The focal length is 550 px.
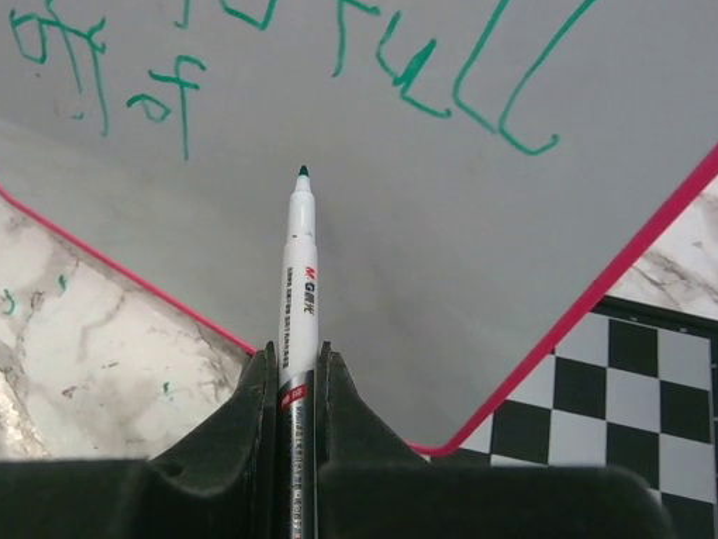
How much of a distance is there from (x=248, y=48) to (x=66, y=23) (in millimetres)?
101

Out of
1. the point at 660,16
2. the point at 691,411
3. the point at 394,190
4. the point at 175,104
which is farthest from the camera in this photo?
the point at 691,411

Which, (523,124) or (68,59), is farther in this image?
(68,59)

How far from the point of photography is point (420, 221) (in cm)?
22.6

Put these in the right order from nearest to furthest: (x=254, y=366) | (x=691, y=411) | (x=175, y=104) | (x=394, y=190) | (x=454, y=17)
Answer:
(x=254, y=366) → (x=454, y=17) → (x=394, y=190) → (x=175, y=104) → (x=691, y=411)

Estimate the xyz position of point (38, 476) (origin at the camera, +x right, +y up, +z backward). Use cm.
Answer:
(-2.0, -1.3, -3.2)

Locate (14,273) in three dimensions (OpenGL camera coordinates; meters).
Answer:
(-0.235, -0.003, -0.363)

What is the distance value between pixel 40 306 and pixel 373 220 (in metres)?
0.255

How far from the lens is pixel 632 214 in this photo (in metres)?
0.188

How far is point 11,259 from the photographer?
367 mm

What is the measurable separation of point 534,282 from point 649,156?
0.206 ft

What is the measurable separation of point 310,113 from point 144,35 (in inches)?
3.27

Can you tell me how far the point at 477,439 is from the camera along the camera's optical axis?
0.338 m

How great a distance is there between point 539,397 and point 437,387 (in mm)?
106

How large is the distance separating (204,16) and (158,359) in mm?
221

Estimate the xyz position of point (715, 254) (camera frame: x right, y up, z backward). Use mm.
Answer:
(275, 12, -439)

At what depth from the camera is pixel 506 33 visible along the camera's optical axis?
17.2 cm

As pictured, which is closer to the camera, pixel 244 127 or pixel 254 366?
pixel 254 366

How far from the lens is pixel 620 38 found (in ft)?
0.527

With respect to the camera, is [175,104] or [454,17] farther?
[175,104]

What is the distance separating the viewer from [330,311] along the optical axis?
0.283 meters

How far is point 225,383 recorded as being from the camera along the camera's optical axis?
13.86 inches

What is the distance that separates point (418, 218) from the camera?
0.226 metres
